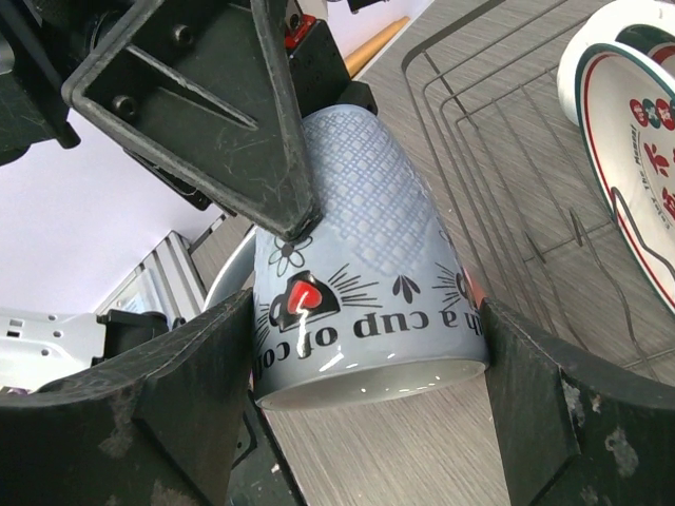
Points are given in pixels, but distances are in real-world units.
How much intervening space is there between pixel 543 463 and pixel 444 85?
53.9cm

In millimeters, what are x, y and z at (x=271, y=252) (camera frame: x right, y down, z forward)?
(-18, 0, 131)

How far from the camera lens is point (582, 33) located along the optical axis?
0.361 metres

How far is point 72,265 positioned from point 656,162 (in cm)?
74.9

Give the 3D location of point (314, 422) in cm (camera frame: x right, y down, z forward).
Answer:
(-2.1, 16.3, 44.3)

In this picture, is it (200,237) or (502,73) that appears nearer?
(502,73)

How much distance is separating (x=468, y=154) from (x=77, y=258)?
59.0 centimetres

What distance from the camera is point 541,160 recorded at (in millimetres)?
429

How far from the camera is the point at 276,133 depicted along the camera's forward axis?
0.440 ft

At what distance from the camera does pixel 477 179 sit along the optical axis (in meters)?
0.465

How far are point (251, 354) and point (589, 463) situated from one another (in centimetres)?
9.6

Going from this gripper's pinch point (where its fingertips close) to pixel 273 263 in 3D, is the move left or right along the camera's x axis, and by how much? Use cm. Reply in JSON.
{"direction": "left", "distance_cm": 2.7}

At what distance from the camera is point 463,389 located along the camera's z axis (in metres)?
0.373

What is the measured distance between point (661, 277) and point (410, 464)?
0.242 metres

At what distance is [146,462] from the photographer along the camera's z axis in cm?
7.9

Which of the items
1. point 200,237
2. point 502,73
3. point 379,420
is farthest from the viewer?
point 200,237

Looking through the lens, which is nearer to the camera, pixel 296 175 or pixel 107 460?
pixel 107 460

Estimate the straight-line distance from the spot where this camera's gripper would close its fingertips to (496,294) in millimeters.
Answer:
279

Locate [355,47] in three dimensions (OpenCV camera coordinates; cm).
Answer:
(3.1, -32.7, 72.6)

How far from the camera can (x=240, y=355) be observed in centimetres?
13.0

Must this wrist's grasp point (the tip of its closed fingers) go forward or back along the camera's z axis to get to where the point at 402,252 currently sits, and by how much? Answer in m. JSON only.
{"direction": "back", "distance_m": 0.030}

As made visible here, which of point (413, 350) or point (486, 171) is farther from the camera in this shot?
point (486, 171)

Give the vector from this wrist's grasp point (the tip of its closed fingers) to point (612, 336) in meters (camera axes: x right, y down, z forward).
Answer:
(0.197, 0.046, 0.176)

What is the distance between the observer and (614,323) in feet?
1.077

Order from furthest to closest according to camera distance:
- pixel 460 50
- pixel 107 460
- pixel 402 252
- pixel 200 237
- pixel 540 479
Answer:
1. pixel 200 237
2. pixel 460 50
3. pixel 402 252
4. pixel 540 479
5. pixel 107 460

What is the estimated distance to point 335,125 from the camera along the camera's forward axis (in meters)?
0.144

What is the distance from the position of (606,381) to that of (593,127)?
297 millimetres
